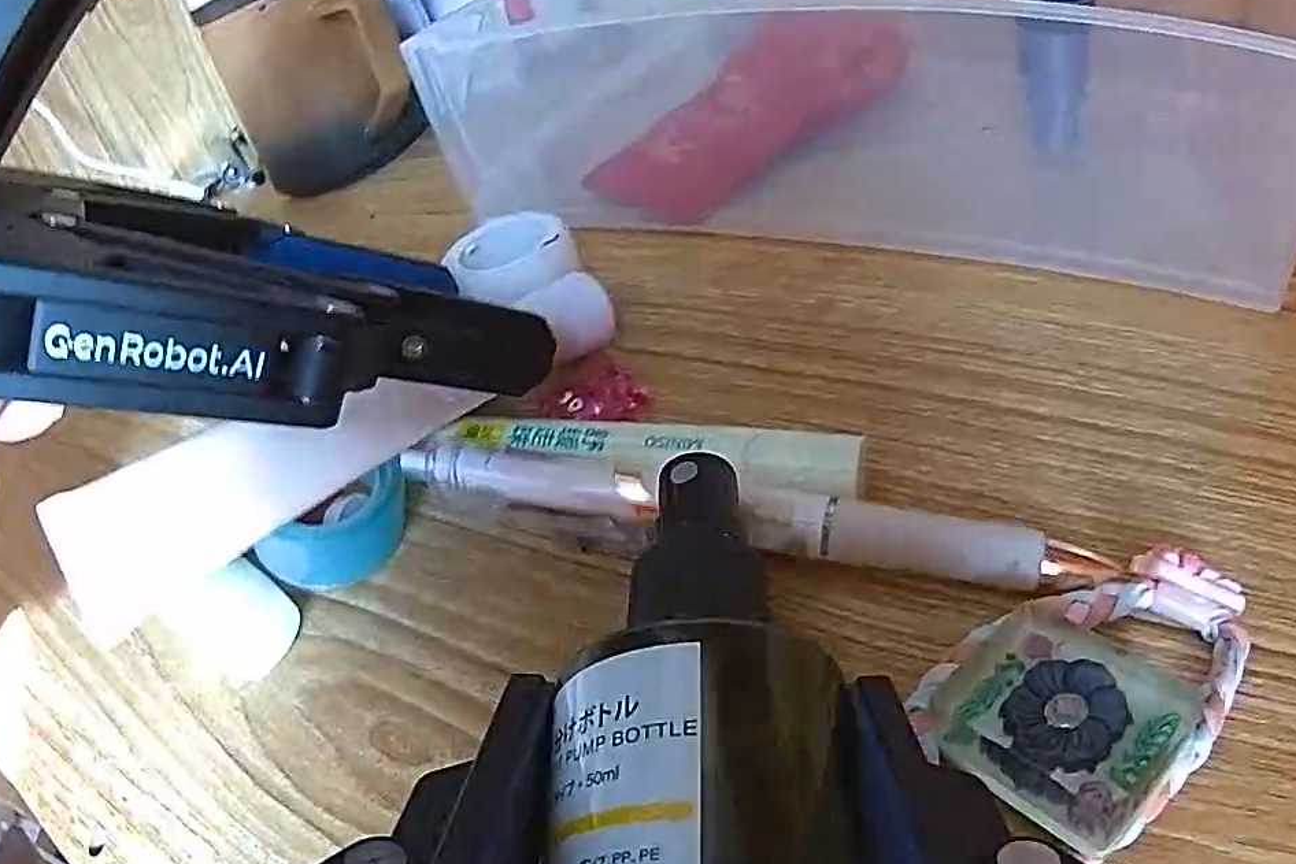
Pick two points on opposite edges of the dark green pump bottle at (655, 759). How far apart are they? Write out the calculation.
Real size ≈ 3.4 cm
Edges: (552, 766), (839, 748)
Apparent size = √((839 - 552)² + (766 - 748)²) = 288 px
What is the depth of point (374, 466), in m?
0.166
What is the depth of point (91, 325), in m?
0.090
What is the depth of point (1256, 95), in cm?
13.6
